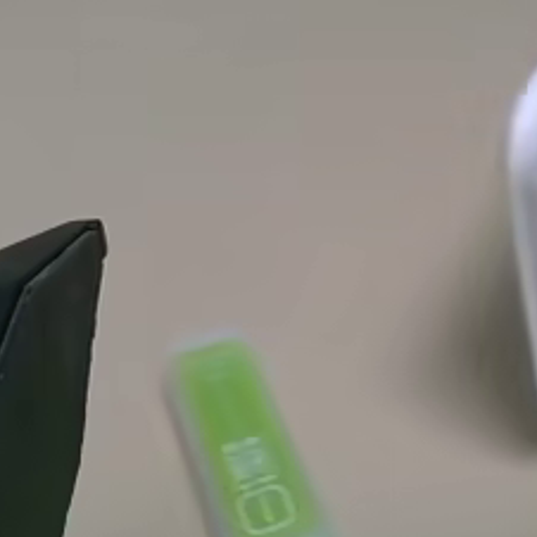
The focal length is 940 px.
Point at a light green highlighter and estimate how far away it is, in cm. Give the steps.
Position in the image: (269, 528)
Opposite edges: (205, 503), (297, 463)
Apparent size = sqrt((297 - 205)**2 + (503 - 463)**2) = 100 px
Real size ~ 2.4 cm
Depth = focal length * real size / apparent size = 940 * 2.4 / 100 = 22.6 cm
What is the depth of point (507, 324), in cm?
26.8
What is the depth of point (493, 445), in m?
0.23
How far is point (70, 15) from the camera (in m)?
0.43
